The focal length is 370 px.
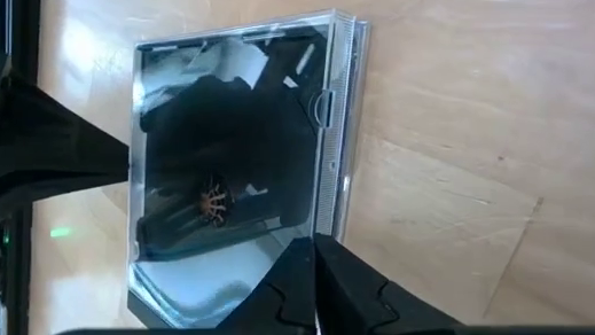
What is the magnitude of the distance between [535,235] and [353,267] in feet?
0.112

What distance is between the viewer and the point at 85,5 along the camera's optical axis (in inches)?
8.60

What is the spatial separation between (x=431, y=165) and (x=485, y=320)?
0.104 ft

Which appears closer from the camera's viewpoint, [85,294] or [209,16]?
[209,16]

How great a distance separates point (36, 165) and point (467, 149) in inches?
6.23

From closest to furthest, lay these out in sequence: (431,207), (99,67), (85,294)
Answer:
(431,207) < (99,67) < (85,294)

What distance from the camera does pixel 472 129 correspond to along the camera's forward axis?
0.240 feet

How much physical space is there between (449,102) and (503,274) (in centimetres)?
3.5

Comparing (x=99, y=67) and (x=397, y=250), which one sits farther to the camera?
(x=99, y=67)

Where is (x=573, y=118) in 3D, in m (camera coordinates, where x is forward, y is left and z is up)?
(0.064, -0.046, 0.008)

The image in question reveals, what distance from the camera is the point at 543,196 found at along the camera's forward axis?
65mm

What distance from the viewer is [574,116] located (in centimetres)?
6.4

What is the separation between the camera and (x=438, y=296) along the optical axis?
79mm

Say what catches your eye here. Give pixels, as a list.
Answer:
- case [242,166]

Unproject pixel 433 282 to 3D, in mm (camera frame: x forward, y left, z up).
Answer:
(80, -29, -25)

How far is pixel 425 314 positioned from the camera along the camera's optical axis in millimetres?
61

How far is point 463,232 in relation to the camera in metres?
0.075

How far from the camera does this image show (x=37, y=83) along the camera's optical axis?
31.2cm
